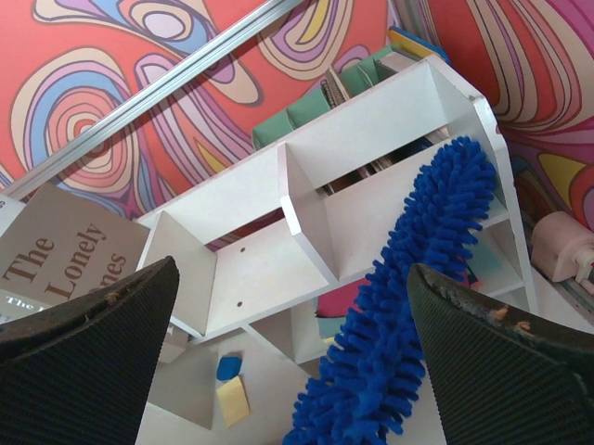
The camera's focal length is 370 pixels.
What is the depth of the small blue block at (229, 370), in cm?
69.2
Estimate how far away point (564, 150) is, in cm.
44.4
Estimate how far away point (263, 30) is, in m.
0.645
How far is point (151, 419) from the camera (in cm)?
74.9
